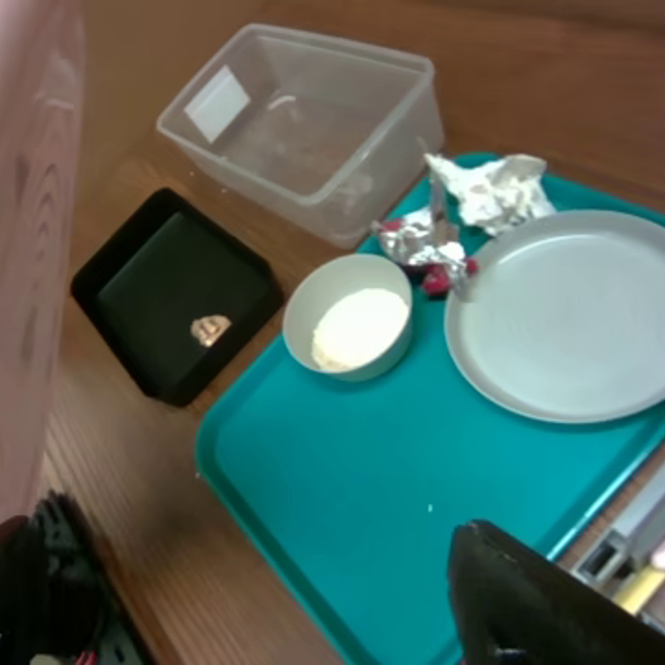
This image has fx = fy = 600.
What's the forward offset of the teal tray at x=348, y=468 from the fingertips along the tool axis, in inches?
13.5 in
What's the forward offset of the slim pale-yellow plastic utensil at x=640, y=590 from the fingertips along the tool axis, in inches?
7.1 in
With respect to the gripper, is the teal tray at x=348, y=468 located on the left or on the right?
right
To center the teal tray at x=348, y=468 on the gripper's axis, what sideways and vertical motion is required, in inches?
3.3 in to the right; 9.7 in down
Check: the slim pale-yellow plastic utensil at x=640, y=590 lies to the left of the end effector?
no
